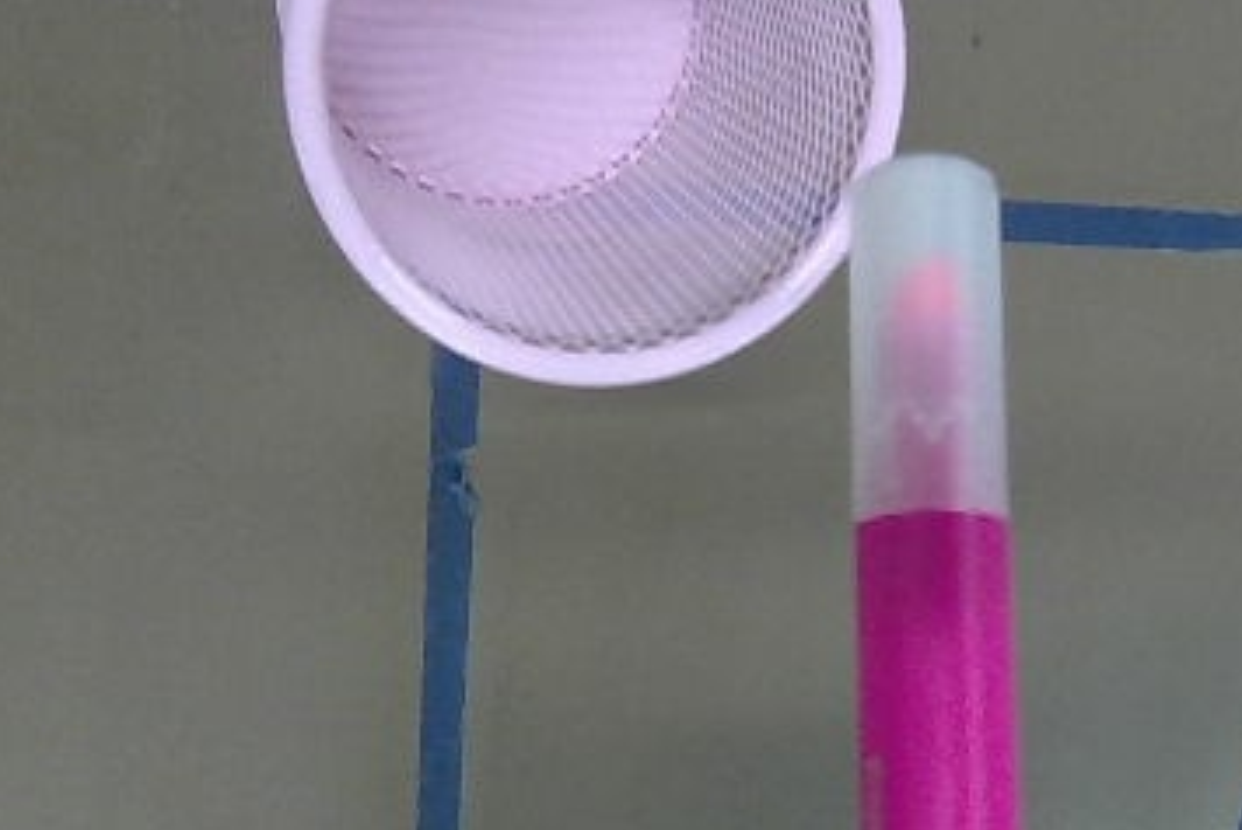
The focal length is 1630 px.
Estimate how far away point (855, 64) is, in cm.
24.9
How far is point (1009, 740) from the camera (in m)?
0.161
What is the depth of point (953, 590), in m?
0.161
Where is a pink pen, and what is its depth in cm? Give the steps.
Position in the image: (939, 747)
Edge pixels: (861, 752), (1015, 746)
Size in the image = √((1015 − 861)² + (752 − 746)²) = 154 px
Real size ≈ 1.5 cm
Depth = focal length × real size / size in the image = 1630 × 1.5 / 154 = 15.9 cm
